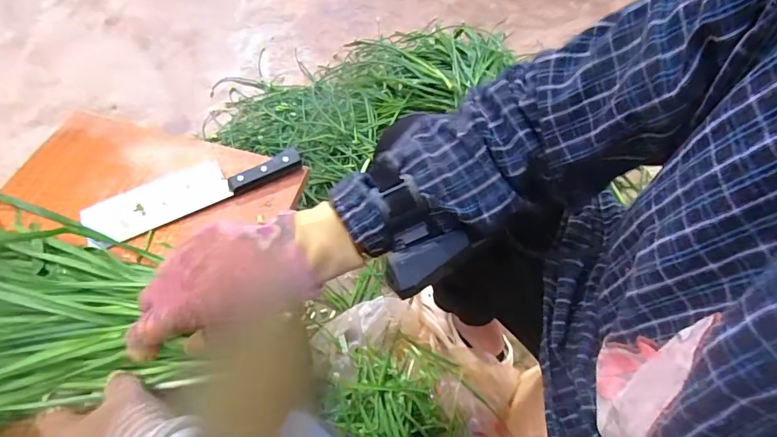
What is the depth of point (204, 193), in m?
0.568
